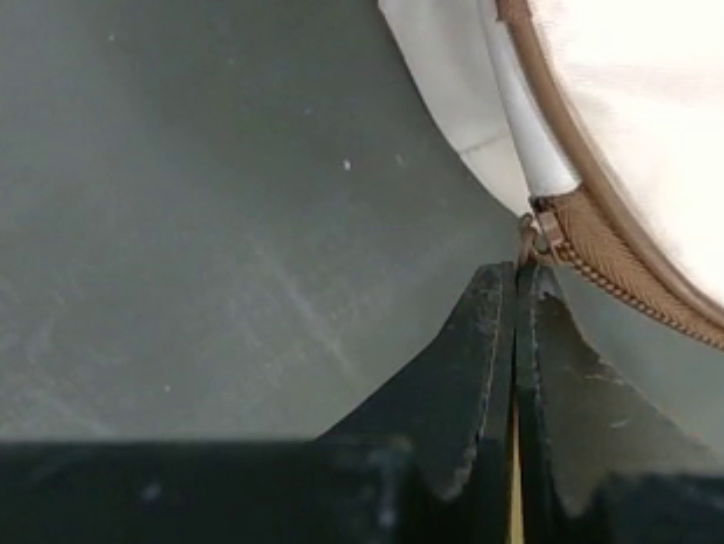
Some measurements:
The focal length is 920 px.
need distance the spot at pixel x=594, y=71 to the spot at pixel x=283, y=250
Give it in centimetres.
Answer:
16.4 cm.
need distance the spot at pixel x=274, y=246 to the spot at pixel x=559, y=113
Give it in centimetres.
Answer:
16.2 cm.
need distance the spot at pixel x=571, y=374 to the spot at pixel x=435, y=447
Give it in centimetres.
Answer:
2.4 cm.
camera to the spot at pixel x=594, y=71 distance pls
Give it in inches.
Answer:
4.8 in.
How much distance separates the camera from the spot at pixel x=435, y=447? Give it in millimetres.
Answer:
79 mm.
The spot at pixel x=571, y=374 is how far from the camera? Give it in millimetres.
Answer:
97 mm.
